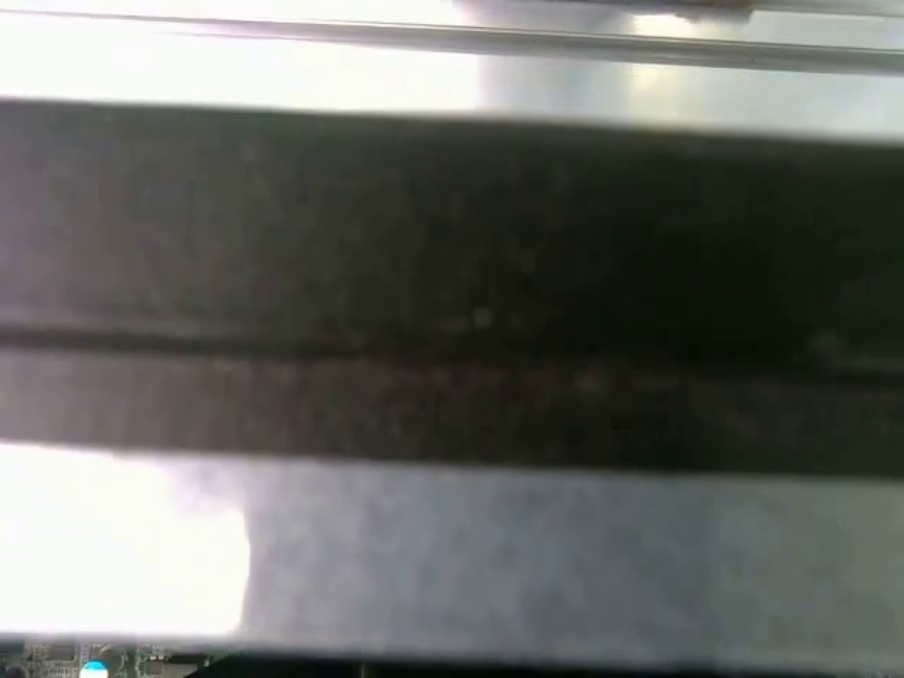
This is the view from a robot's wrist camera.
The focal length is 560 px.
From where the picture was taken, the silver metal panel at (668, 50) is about 20.9 cm away.
